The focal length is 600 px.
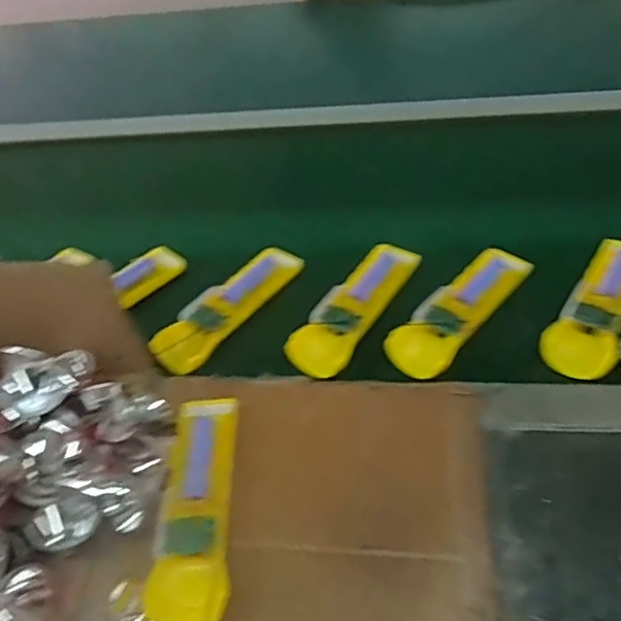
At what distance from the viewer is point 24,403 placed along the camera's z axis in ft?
1.52

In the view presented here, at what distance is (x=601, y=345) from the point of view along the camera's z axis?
465 millimetres

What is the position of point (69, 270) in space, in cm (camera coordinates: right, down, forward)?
(-18.1, -3.0, 45.1)

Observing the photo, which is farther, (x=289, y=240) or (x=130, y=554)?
(x=289, y=240)

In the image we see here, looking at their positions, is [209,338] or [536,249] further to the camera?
[536,249]

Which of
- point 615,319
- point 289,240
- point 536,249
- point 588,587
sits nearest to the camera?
point 588,587

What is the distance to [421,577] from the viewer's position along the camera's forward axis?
0.39 meters

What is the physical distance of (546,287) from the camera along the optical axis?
1.805ft

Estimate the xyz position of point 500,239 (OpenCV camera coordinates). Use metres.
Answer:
(0.191, -0.071, 0.600)

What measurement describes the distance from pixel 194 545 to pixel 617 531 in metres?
0.28

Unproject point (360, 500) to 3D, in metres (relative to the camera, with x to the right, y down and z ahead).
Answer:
(0.035, 0.134, 0.423)

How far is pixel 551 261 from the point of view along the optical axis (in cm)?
56.4

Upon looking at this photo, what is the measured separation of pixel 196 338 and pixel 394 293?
18.2cm

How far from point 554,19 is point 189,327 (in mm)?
670

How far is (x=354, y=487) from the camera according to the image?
43.0cm

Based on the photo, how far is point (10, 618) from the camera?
36.9 cm

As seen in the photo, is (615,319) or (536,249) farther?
(536,249)

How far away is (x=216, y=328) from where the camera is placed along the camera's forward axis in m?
0.53

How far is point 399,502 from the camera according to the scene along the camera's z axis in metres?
0.42

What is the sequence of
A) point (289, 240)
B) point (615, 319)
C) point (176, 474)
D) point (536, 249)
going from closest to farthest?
1. point (176, 474)
2. point (615, 319)
3. point (536, 249)
4. point (289, 240)

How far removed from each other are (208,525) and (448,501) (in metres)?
0.17

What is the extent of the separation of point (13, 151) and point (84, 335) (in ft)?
1.57

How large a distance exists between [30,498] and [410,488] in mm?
262
